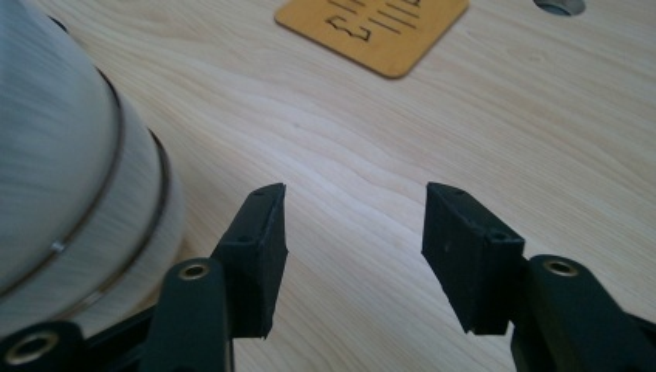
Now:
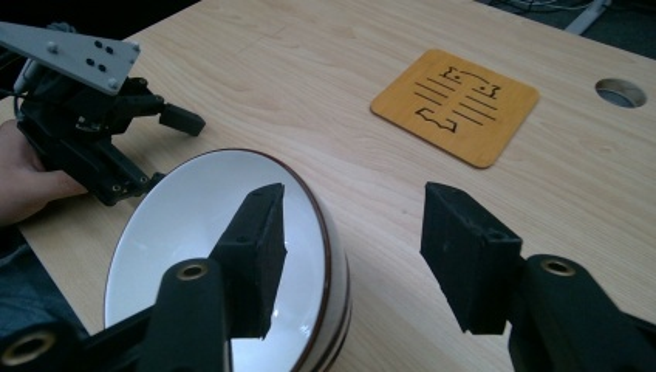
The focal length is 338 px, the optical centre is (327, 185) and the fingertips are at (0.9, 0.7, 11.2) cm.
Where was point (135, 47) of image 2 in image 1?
out of view
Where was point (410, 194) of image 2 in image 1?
[307, 107]
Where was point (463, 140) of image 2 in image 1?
[376, 49]
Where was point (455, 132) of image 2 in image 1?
[368, 41]
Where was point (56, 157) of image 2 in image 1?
out of view
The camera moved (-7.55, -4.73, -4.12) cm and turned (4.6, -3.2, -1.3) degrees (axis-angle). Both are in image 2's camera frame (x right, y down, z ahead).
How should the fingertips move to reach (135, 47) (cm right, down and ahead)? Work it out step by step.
Match in image 1: out of view, so can't triangulate
Depth by eye ≈ 25.5 cm
Right of the camera ≈ -14.7 cm
Down from the camera ≈ -10.6 cm
From the fingertips = (right, down, depth) - fingertips = (-14.7, -10.6, 25.5) - (0.9, 0.7, 11.2) = (-15.6, -11.3, 14.3) cm
Between the fingers? no
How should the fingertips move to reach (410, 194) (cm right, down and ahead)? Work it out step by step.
Match in image 1: (307, 107)
Lens distortion: small
Corrected for the turn = (307, 107) rotated by (-4.6, 3.2, 1.3) degrees = (328, 135)
Shift in x = 328 - 410 = -82 px
Pixels from centre = 328 - 327 = 1 px
Depth = (focal length * move right - pixels from centre * move ahead) / shift = (338 * (-7.55) - 1 * (-4.12)) / (-82) = (-2551.9 - (-4.12)) / (-82) = -2547.78 / (-82) = 31.1 cm
Right of the camera = (x - centre x) * depth / focal length = (410 - 327) * 31.1 / 338 = 7.6 cm
Down from the camera = (y - centre y) * depth / focal length = (194 - 185) * 31.1 / 338 = 0.8 cm
From the fingertips = (right, down, depth) - fingertips = (7.6, 0.8, 31.1) - (0.9, 0.7, 11.2) = (6.7, 0.1, 19.9) cm
Between the fingers? no
